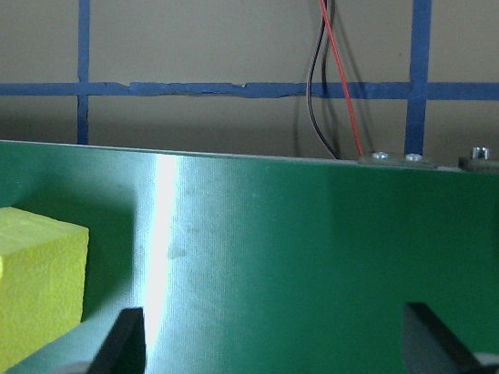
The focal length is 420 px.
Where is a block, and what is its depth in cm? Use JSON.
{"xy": [9, 284], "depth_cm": 20.0}
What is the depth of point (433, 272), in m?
0.19
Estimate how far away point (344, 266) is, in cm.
20.0
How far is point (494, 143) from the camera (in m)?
0.24
